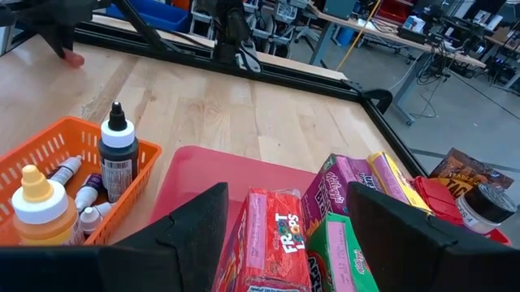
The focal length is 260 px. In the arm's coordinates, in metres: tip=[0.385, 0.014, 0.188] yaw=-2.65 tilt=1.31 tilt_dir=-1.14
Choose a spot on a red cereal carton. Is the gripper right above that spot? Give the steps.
Red cereal carton: at (262, 264)
Going straight down, the gripper lands at: (249, 274)
Offset right in the picture: about 0.008 m
Offset up in the picture: about 0.006 m
Picture right, in the arm's axes = (cos(yaw), sin(yaw)) = (cos(-2.65), sin(-2.65)) = (-0.882, -0.472)
Picture up, in the arm's axes = (-sin(yaw), cos(yaw)) = (0.472, -0.882)
Move = offset right * picture right + offset up * picture up = 0.008 * (-0.882, -0.472) + 0.006 * (0.472, -0.882) = (-0.004, -0.009) m
Target = tip + move = (0.385, 0.014) + (-0.004, -0.009) = (0.381, 0.005) m
Length of the move = sqrt((-0.004)^2 + (-0.009)^2) = 0.010 m
Lined up (within 0.02 m)? 0.010 < 0.02, so yes
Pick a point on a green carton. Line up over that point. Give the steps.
Green carton: at (338, 267)
Going straight down, the gripper lands at: (249, 274)
Offset right in the picture: about 0.059 m
Offset up in the picture: about 0.013 m
Picture right, in the arm's axes = (cos(yaw), sin(yaw)) = (cos(-2.65), sin(-2.65)) = (-0.882, -0.472)
Picture up, in the arm's axes = (-sin(yaw), cos(yaw)) = (0.472, -0.882)
Move = offset right * picture right + offset up * picture up = 0.059 * (-0.882, -0.472) + 0.013 * (0.472, -0.882) = (-0.046, -0.039) m
Target = tip + move = (0.385, 0.014) + (-0.046, -0.039) = (0.339, -0.025) m
Length of the move = sqrt((-0.046)^2 + (-0.039)^2) = 0.060 m
Lined up before moving (within 0.02 m)? 0.060 >= 0.02, so no
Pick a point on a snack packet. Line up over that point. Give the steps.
Snack packet: at (461, 171)
Going straight down, the gripper lands at: (249, 274)
Offset right in the picture: about 0.284 m
Offset up in the picture: about 0.185 m
Picture right, in the arm's axes = (cos(yaw), sin(yaw)) = (cos(-2.65), sin(-2.65)) = (-0.882, -0.472)
Picture up, in the arm's axes = (-sin(yaw), cos(yaw)) = (0.472, -0.882)
Move = offset right * picture right + offset up * picture up = 0.284 * (-0.882, -0.472) + 0.185 * (0.472, -0.882) = (-0.163, -0.297) m
Target = tip + move = (0.385, 0.014) + (-0.163, -0.297) = (0.222, -0.283) m
Length of the move = sqrt((-0.163)^2 + (-0.297)^2) = 0.339 m
Lined up before moving (within 0.02 m)? 0.339 >= 0.02, so no
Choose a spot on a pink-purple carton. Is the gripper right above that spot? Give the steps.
Pink-purple carton: at (344, 169)
Going straight down, the gripper lands at: (249, 274)
Offset right in the picture: about 0.083 m
Offset up in the picture: about 0.106 m
Picture right, in the arm's axes = (cos(yaw), sin(yaw)) = (cos(-2.65), sin(-2.65)) = (-0.882, -0.472)
Picture up, in the arm's axes = (-sin(yaw), cos(yaw)) = (0.472, -0.882)
Move = offset right * picture right + offset up * picture up = 0.083 * (-0.882, -0.472) + 0.106 * (0.472, -0.882) = (-0.023, -0.133) m
Target = tip + move = (0.385, 0.014) + (-0.023, -0.133) = (0.362, -0.119) m
Length of the move = sqrt((-0.023)^2 + (-0.133)^2) = 0.135 m
Lined up (within 0.02 m)? 0.135 >= 0.02, so no
